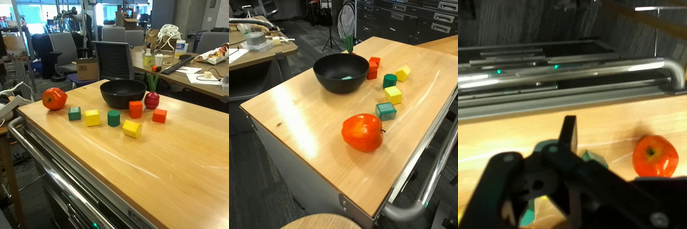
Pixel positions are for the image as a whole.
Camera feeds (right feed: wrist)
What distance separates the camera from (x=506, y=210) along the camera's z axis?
0.082m

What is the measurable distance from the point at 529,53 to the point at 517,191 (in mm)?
725

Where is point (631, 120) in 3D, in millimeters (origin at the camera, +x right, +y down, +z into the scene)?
(100, 11, 389)

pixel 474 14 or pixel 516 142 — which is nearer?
pixel 516 142

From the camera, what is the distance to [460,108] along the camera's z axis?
374 mm

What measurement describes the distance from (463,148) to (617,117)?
0.236 metres

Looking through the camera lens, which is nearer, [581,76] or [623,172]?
[581,76]

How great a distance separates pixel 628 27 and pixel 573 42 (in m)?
0.369

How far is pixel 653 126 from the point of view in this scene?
0.402m

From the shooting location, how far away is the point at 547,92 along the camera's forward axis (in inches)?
15.48

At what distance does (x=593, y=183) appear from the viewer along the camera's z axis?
0.083 meters

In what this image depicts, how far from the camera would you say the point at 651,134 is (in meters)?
0.409

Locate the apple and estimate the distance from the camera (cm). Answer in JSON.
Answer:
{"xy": [655, 156], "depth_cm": 35.8}

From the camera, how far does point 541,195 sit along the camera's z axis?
120 mm

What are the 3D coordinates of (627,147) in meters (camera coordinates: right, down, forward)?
(0.098, 0.060, 0.412)

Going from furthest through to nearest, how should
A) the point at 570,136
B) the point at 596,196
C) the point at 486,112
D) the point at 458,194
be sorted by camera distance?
the point at 458,194 → the point at 486,112 → the point at 570,136 → the point at 596,196

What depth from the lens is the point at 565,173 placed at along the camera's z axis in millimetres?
95

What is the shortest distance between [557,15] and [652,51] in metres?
0.556
